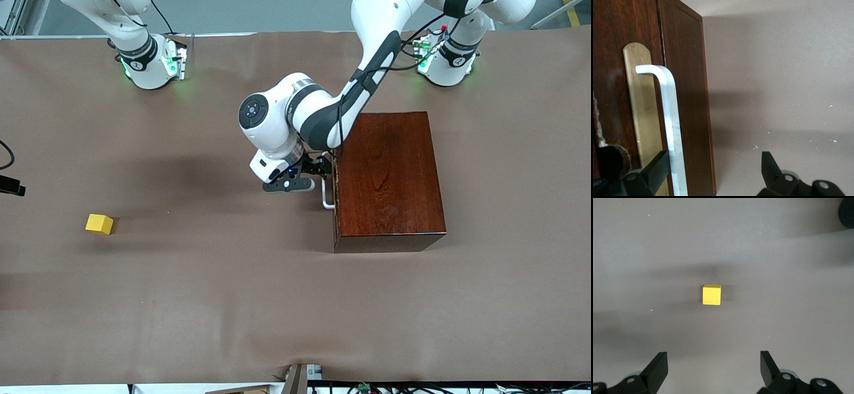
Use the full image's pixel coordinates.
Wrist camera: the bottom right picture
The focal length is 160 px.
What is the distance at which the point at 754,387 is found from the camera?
1.902 feet

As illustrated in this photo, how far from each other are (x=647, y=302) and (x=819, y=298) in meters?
0.54

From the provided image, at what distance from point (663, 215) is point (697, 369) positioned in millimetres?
498

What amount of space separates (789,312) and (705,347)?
0.30 metres

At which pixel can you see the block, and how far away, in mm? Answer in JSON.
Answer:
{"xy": [711, 294], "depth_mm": 437}

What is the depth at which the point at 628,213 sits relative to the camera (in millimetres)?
424

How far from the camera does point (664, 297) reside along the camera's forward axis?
1.600 feet

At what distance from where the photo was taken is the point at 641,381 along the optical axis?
103mm

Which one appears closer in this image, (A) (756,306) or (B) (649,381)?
(B) (649,381)

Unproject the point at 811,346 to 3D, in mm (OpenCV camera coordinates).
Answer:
(296, 168, 532)

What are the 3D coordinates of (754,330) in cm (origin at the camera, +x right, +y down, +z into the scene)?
(9.6, 10.9, 51.6)

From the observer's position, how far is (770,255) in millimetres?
454

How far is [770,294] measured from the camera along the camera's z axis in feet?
1.59

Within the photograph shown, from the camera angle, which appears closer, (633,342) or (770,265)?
(770,265)

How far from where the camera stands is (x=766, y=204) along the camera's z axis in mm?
418

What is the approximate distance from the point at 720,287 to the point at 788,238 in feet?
0.78

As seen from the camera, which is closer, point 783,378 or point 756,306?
point 783,378

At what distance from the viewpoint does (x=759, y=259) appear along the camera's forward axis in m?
0.46
